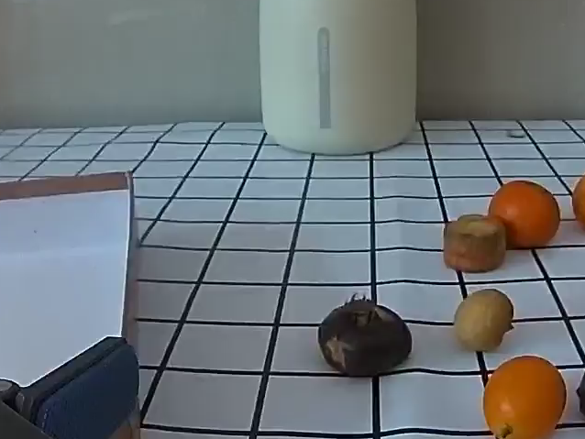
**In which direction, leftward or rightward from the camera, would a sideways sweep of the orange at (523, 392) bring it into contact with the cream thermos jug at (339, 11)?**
Leftward

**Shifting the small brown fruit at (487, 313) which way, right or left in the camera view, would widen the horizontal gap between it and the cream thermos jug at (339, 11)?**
Right

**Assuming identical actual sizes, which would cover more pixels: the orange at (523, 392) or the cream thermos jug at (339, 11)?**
The orange

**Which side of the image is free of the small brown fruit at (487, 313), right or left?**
Left

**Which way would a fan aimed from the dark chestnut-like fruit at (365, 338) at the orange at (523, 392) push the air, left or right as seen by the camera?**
Right

